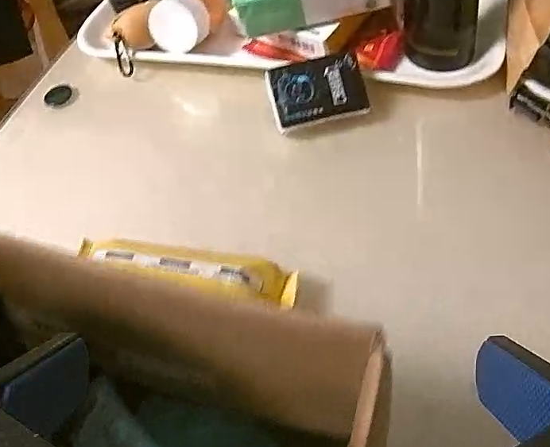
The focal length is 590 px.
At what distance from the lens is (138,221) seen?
0.450 metres

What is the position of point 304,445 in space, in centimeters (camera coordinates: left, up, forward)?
(-1.2, -9.5, 24.2)

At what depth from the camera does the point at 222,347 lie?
216 millimetres

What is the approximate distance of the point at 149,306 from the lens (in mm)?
214

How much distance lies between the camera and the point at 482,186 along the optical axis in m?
0.420

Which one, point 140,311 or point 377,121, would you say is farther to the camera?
point 377,121

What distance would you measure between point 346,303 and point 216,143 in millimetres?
185

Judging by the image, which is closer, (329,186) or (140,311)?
(140,311)

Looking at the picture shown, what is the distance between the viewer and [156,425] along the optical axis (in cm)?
24.4

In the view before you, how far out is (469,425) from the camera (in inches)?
12.45

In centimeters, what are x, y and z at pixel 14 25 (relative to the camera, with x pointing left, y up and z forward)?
(37.5, 28.1, 76.4)

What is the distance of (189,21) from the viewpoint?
0.515 meters

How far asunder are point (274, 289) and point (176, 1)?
29.4 centimetres

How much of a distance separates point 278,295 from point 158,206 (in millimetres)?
141

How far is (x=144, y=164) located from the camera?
1.596 ft

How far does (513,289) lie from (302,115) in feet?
0.683

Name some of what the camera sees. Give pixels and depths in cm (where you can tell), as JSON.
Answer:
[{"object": "white tray", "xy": [452, 75], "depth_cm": 48.9}, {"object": "cardboard box", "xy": [213, 329], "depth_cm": 20.8}, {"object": "yellow packet", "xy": [189, 269]}, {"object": "small round black disc", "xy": [60, 96], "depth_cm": 56.3}]

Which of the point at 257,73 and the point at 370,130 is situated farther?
the point at 257,73
